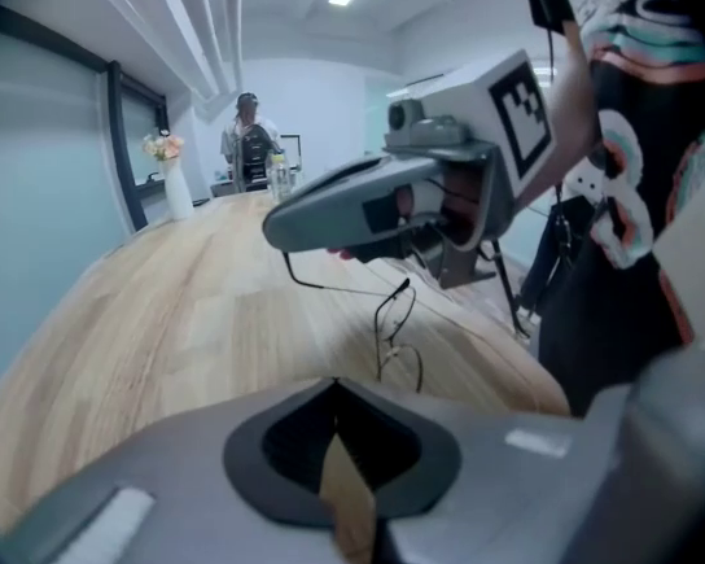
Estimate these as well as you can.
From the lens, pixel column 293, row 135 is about 84.0 inches away.
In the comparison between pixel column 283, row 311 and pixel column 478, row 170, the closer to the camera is pixel column 478, row 170.
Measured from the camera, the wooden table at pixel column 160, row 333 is 6.1 inches away.
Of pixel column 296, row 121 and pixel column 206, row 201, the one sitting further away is pixel column 296, row 121.
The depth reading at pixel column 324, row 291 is 9.3 inches.
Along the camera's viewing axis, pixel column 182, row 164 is 53.6 inches out.
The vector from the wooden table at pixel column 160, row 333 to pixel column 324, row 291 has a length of 7.9 inches.
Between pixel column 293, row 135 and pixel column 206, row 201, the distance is 76.7 inches.
